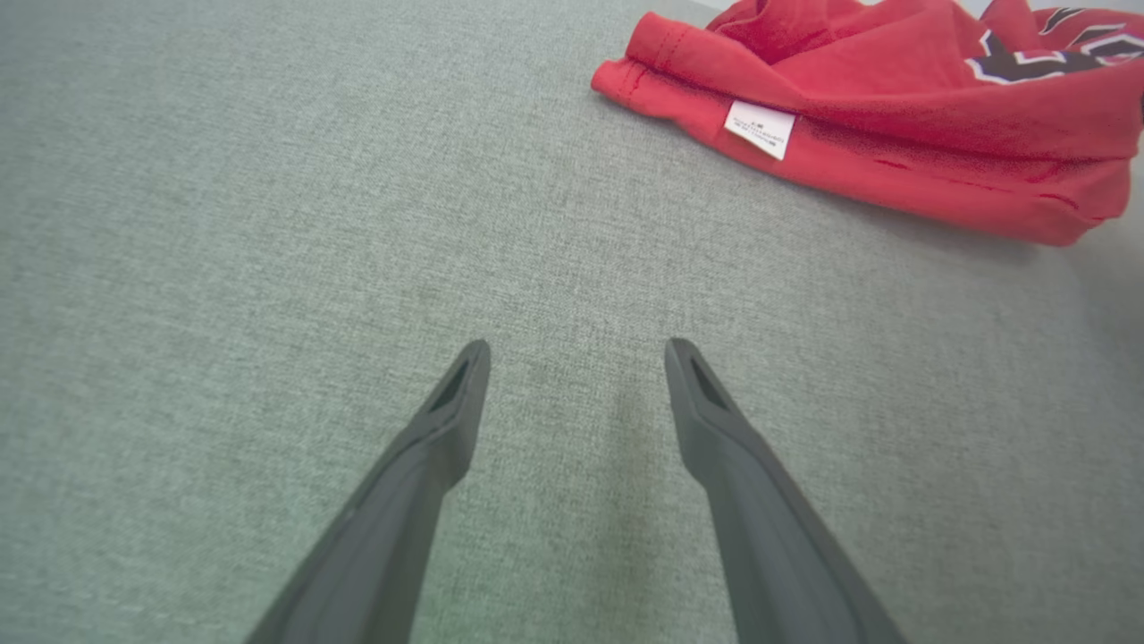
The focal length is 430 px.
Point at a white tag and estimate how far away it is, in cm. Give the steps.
Position in the image: (761, 123)
Opposite edges: (726, 119), (788, 137)
Size in pixels = √((788 - 726)² + (137 - 119)²) = 65 px
Actual size ≈ 2.7 cm
Depth = focal length × actual size / size in pixels = 430 × 2.7 / 65 = 17.9 cm
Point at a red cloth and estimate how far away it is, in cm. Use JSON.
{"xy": [967, 128], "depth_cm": 16.2}
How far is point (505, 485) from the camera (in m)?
0.11
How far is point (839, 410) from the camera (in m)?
0.14
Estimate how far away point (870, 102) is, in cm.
16.6
